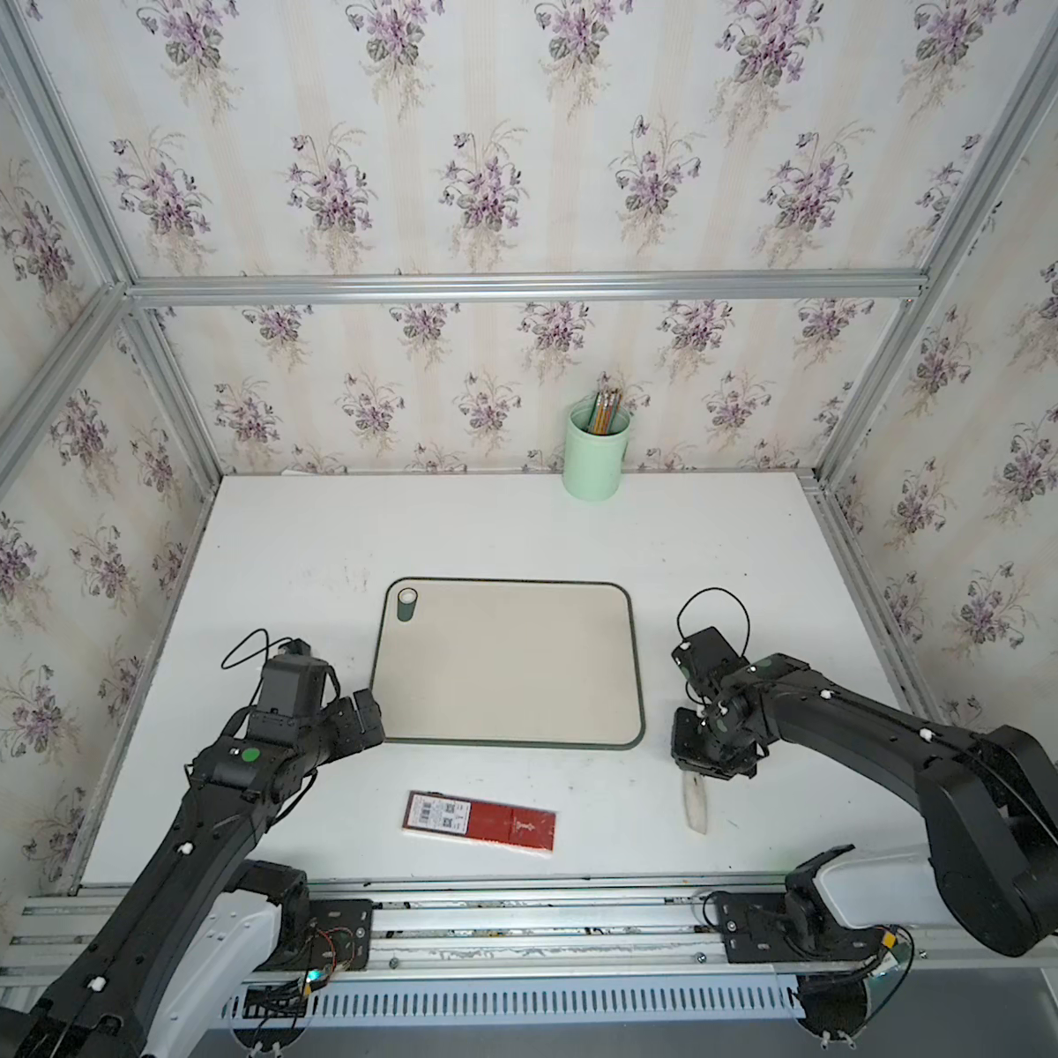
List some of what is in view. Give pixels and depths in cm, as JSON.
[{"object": "mint green utensil cup", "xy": [593, 462], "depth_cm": 114.0}, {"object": "wooden chopsticks in cup", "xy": [606, 403], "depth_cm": 110.6}, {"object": "red rectangular box", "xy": [510, 824], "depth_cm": 81.2}]
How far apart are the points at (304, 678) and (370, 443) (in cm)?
65.8
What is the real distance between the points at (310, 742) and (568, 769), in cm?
37.0
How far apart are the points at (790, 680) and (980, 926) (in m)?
0.230
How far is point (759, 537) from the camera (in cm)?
114.3
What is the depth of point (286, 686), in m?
0.634
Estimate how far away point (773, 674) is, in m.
0.647
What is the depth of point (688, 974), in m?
0.744
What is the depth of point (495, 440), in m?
1.224
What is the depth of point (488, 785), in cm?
86.2
